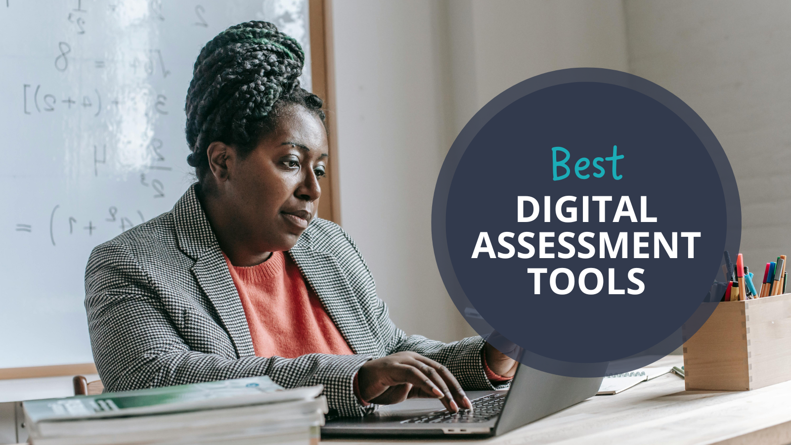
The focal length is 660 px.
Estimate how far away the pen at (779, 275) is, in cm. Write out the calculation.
Edges: (783, 255), (775, 295)
True size across the view ≈ 6.0 cm
Size in pixels = √((783 - 775)² + (295 - 255)²) = 41 px
Depth = focal length × true size / size in pixels = 660 × 6.0 / 41 = 96.6 cm
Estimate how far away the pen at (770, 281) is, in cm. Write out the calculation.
Edges: (772, 262), (766, 296)
True size across the view ≈ 5.1 cm
Size in pixels = √((772 - 766)² + (296 - 262)²) = 35 px
Depth = focal length × true size / size in pixels = 660 × 5.1 / 35 = 96.2 cm
